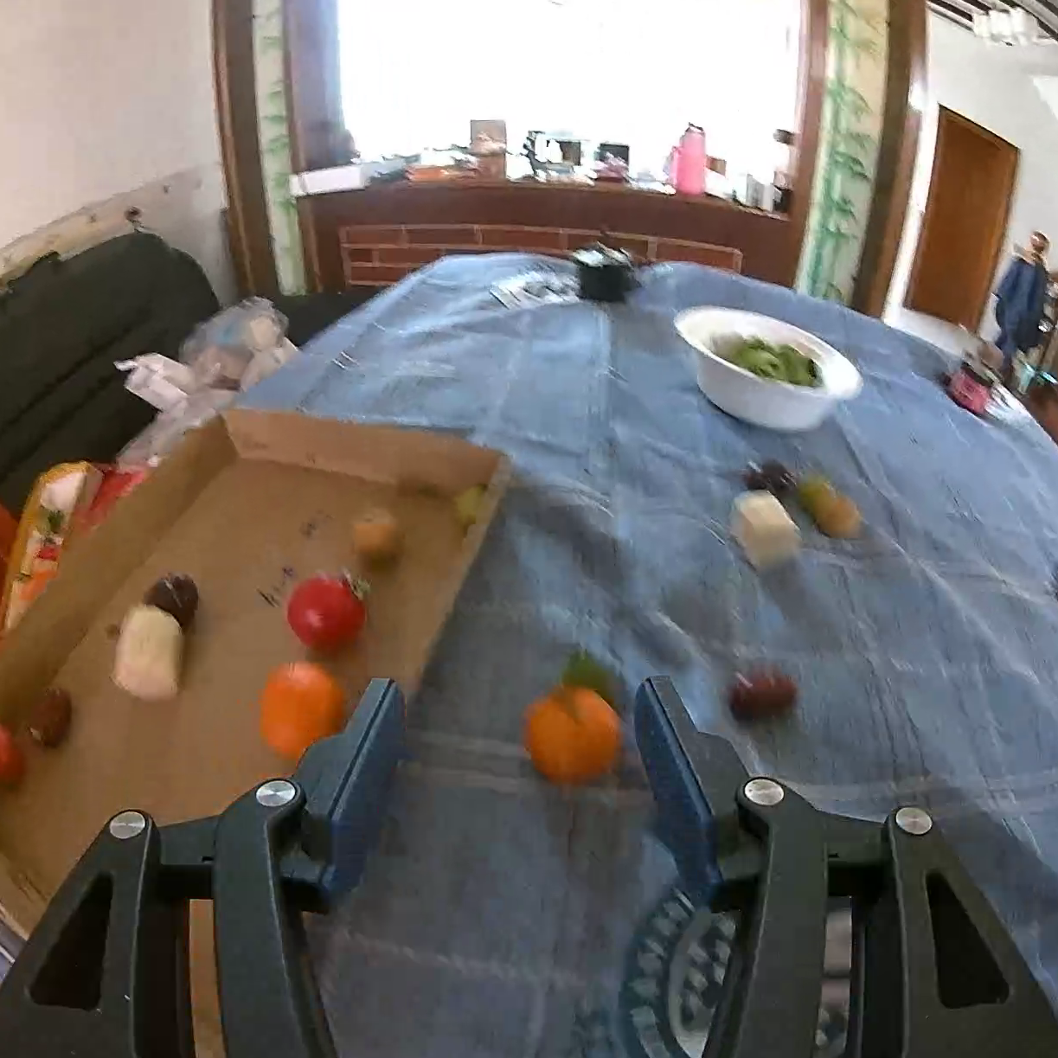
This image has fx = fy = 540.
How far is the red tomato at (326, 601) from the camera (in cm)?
22.9
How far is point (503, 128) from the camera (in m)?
1.019
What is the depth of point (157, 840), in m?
0.061
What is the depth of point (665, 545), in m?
0.275
